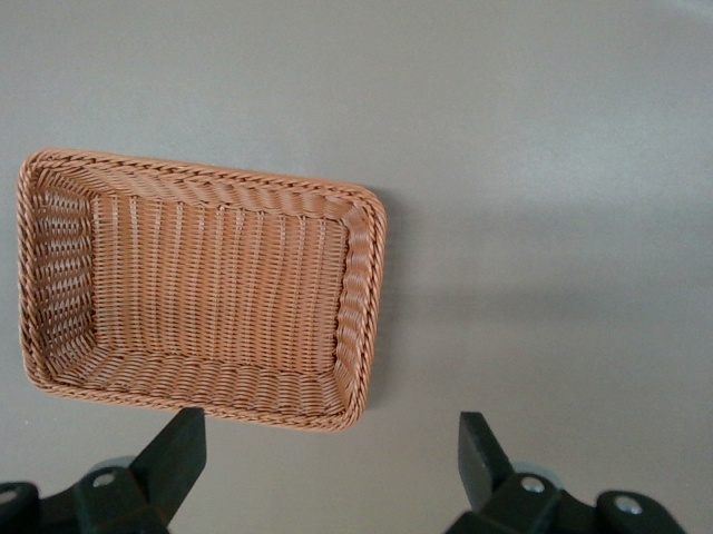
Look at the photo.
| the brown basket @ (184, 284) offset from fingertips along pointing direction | 30.6 centimetres. |
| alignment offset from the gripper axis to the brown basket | 18.1 centimetres left, 2.2 centimetres up. |
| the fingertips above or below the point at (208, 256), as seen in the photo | Below. |
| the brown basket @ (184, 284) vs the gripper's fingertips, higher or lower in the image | Higher. |
